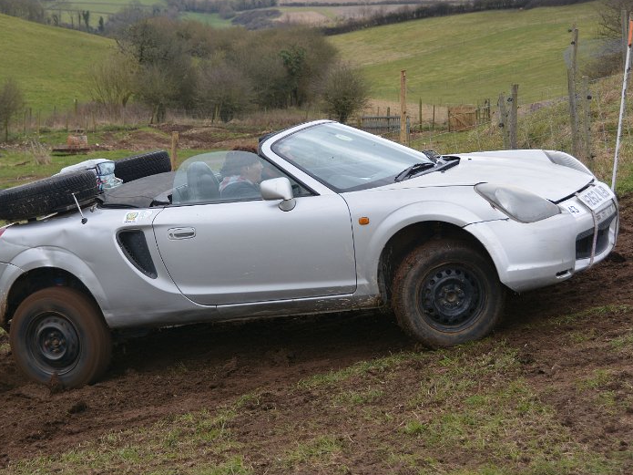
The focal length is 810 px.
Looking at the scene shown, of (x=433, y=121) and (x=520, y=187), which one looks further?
(x=433, y=121)

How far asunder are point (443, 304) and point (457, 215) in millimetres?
638

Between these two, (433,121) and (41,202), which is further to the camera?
(433,121)

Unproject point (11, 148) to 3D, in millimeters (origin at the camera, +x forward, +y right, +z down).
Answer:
(45326, -17019, -4979)

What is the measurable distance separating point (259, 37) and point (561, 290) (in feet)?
227

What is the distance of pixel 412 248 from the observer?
233 inches

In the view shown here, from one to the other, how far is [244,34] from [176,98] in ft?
61.6

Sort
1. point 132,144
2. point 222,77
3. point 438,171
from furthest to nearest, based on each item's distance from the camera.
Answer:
1. point 222,77
2. point 132,144
3. point 438,171

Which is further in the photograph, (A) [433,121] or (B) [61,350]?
(A) [433,121]

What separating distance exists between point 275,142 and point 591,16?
7114 centimetres

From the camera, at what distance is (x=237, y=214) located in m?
6.02

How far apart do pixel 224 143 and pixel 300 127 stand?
40.7 meters

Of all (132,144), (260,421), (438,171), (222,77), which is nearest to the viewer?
(260,421)

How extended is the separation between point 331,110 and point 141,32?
21.3 meters

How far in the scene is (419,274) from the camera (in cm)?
564

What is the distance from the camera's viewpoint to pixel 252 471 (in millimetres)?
4233

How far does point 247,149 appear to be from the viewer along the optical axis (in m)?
6.48

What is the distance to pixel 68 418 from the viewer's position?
594 centimetres

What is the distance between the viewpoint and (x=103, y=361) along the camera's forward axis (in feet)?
21.6

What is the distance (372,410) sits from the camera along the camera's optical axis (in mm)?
4801

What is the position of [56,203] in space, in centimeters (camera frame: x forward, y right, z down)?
(643, -206, -27)

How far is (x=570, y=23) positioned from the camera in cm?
7310

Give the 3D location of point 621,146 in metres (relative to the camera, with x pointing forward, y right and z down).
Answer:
(12.58, 4.71, -1.41)
